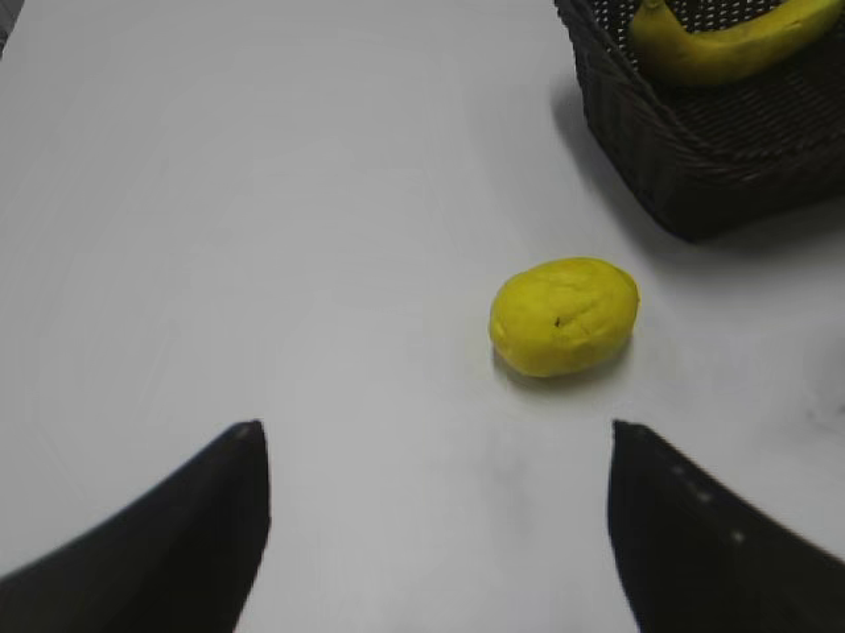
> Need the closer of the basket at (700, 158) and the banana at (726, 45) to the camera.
the basket
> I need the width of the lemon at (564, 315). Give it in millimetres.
~81 millimetres
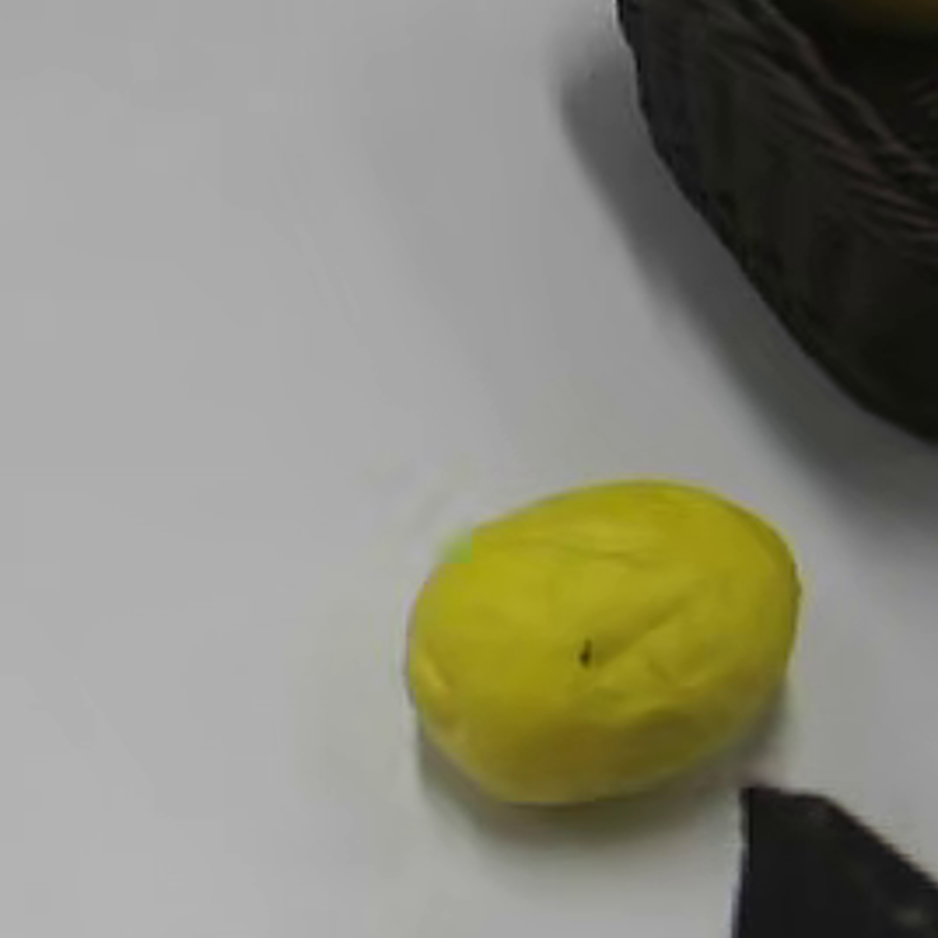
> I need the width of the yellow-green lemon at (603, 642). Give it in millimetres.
~80 millimetres
